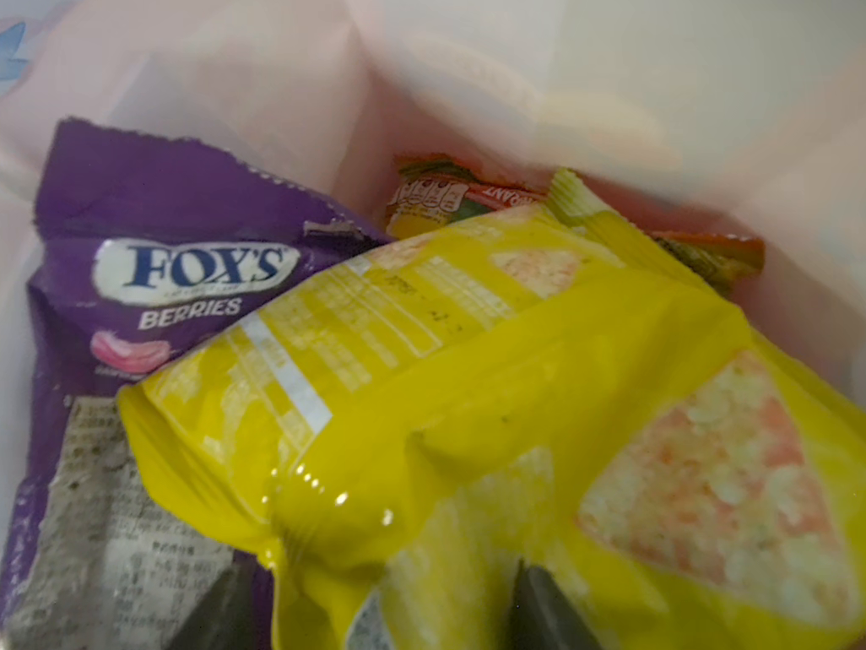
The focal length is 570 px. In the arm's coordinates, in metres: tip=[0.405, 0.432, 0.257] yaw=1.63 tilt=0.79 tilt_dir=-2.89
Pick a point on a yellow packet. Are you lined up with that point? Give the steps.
Yellow packet: pixel (395, 430)
Spot straight below the gripper: (376, 598)
Offset right in the picture ≈ 0.004 m
Offset up in the picture ≈ 0.025 m
Picture right, in the arm's axes = (cos(yaw), sin(yaw)) = (cos(1.63), sin(1.63)) = (-0.059, 0.998)
Picture up, in the arm's axes = (-sin(yaw), cos(yaw)) = (-0.998, -0.059)
Move = offset right × picture right + offset up × picture up = 0.004 × (-0.059, 0.998) + 0.025 × (-0.998, -0.059) = (-0.025, 0.003) m
Goal = tip + move = (0.405, 0.432) + (-0.025, 0.003) = (0.380, 0.435) m
Length of the move = √((-0.025)² + 0.003²) = 0.025 m
Lined up (within 0.02 m)? 0.025 ≥ 0.02, so no
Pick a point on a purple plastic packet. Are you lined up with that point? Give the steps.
Purple plastic packet: pixel (175, 237)
Spot straight below the gripper: (376, 598)
Offset right in the picture ≈ -0.039 m
Offset up in the picture ≈ 0.060 m
Picture right, in the arm's axes = (cos(yaw), sin(yaw)) = (cos(1.63), sin(1.63)) = (-0.059, 0.998)
Picture up, in the arm's axes = (-sin(yaw), cos(yaw)) = (-0.998, -0.059)
Move = offset right × picture right + offset up × picture up = -0.039 × (-0.059, 0.998) + 0.060 × (-0.998, -0.059) = (-0.058, -0.042) m
Goal = tip + move = (0.405, 0.432) + (-0.058, -0.042) = (0.347, 0.390) m
Length of the move = √((-0.058)² + (-0.042)²) = 0.072 m
Lined up (within 0.02 m)? 0.072 ≥ 0.02, so no
